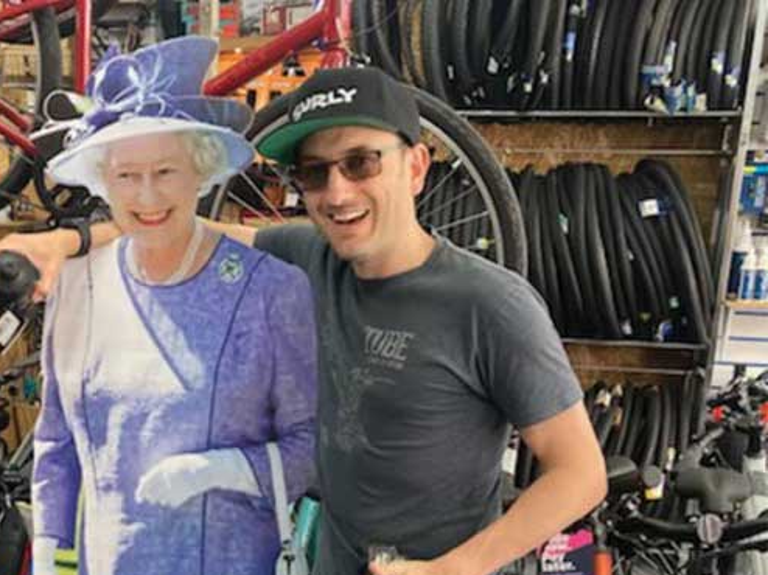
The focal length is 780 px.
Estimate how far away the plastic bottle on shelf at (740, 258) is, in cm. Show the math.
Endpoints: (749, 220), (735, 298)
True size ≈ 32.5 cm
Size in the image = √((749 − 735)² + (298 − 220)²) = 79 px
Depth = focal length × true size / size in the image = 780 × 32.5 / 79 = 320.9 cm
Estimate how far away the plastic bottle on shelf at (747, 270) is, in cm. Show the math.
Endpoints: (751, 241), (747, 300)
True size ≈ 23.9 cm
Size in the image = √((751 − 747)² + (300 − 241)²) = 59 px
Depth = focal length × true size / size in the image = 780 × 23.9 / 59 = 316.0 cm
